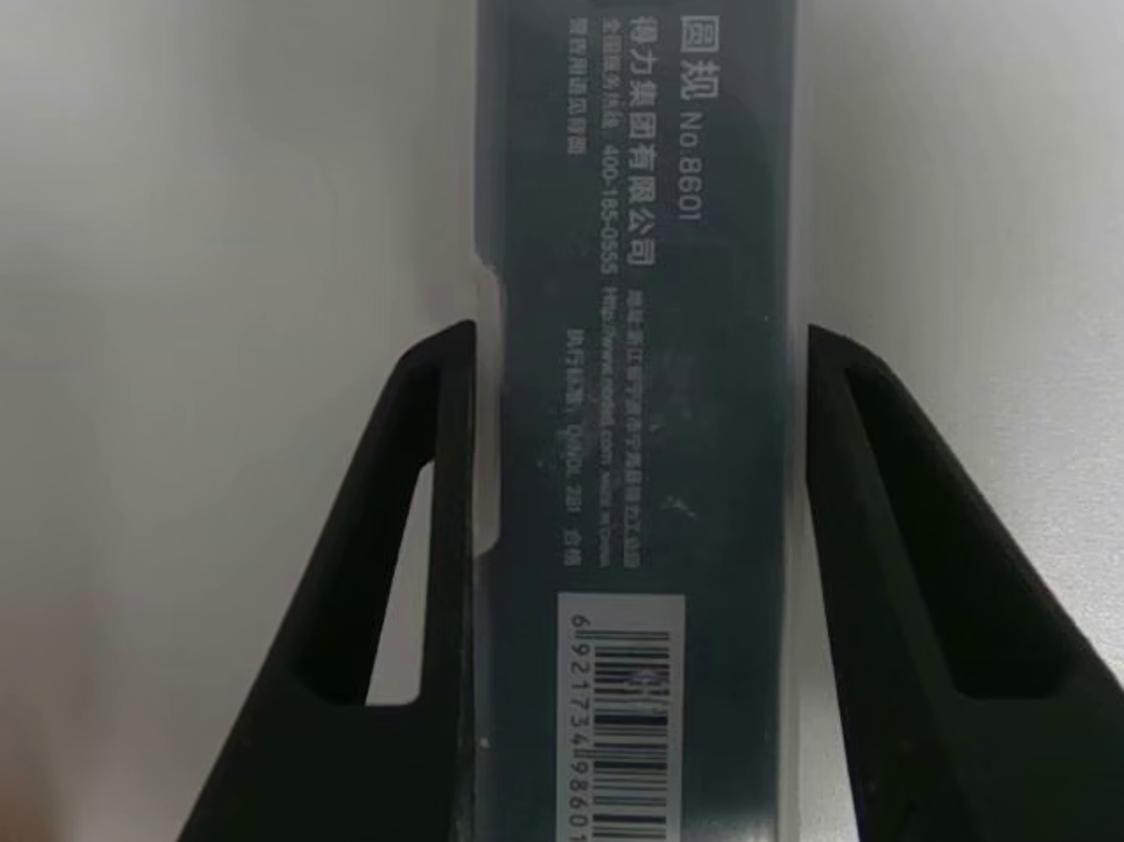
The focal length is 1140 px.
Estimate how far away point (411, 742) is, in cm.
7.6
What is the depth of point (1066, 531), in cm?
13.6
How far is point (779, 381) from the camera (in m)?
0.121
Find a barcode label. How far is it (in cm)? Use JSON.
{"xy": [619, 744], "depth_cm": 12.3}
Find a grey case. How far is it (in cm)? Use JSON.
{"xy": [635, 277], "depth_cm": 12.1}
